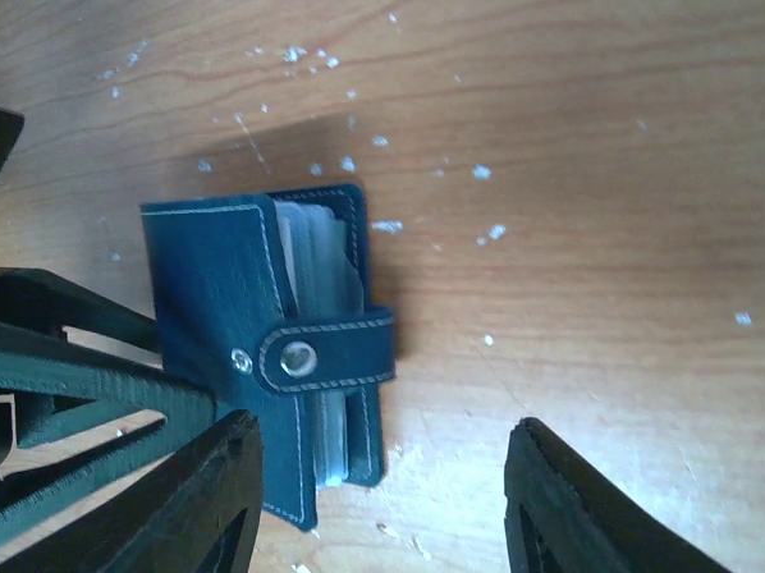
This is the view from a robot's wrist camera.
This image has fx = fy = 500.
<question>How far should the hand move laterally to line up with the leather at 221,290?
1. 5.1 centimetres left 2. 5.1 centimetres right</question>
<answer>1</answer>
<question>how far forward must the claw go to be level with the leather at 221,290
1. 20.3 centimetres 2. 11.0 centimetres 3. 6.0 centimetres</question>
<answer>3</answer>
